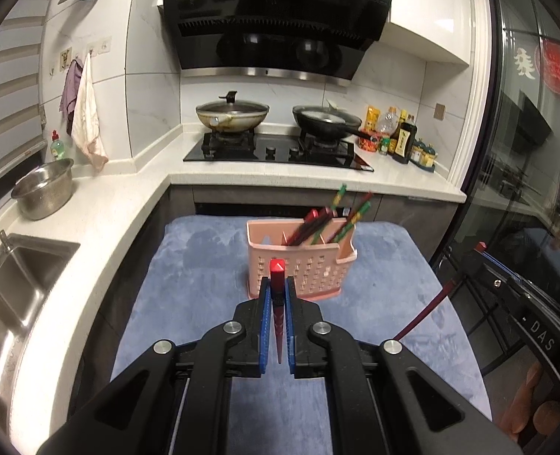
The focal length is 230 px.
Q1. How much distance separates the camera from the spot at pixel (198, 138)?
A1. 42in

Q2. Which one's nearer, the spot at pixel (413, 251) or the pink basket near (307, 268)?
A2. The pink basket near (307, 268)

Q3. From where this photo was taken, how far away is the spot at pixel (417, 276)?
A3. 19in

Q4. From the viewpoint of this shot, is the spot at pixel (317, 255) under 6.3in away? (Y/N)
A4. N

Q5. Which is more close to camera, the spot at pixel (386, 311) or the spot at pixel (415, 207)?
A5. The spot at pixel (386, 311)

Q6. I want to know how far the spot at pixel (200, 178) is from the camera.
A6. 28in

